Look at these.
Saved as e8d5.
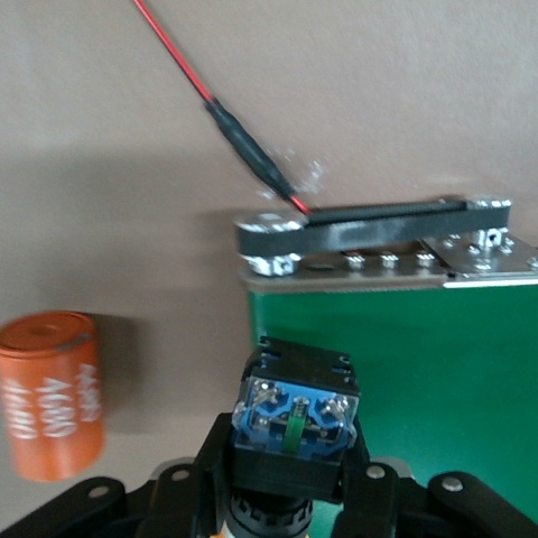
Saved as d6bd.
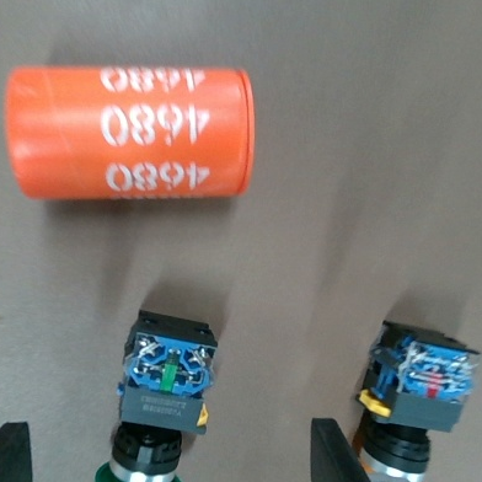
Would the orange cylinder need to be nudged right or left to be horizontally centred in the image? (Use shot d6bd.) right
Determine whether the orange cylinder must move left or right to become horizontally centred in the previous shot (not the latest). right
